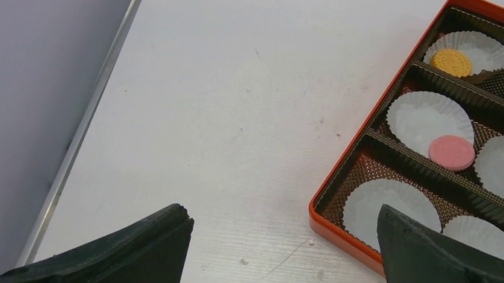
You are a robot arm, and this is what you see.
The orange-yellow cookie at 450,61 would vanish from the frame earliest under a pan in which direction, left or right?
left
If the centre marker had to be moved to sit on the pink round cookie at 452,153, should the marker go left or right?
right
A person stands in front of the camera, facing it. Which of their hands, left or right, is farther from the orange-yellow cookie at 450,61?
right
